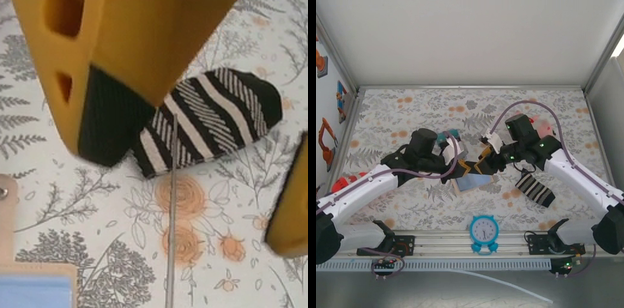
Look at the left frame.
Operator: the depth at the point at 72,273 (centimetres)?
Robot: 29.5 cm
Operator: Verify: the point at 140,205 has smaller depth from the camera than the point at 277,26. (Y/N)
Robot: Y
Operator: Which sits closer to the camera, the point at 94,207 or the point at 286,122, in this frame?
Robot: the point at 94,207
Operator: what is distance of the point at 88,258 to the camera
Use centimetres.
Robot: 30.8 cm
